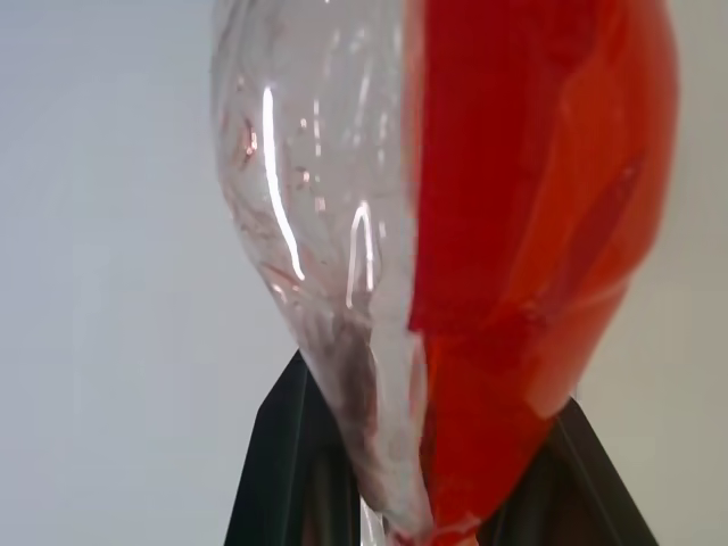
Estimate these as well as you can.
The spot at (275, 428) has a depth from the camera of 6.5cm.
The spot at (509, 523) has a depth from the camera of 6.9cm.
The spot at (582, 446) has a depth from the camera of 6.5cm.
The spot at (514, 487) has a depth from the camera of 6.8cm.
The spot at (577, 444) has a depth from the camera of 6.5cm.
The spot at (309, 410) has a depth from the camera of 6.6cm.
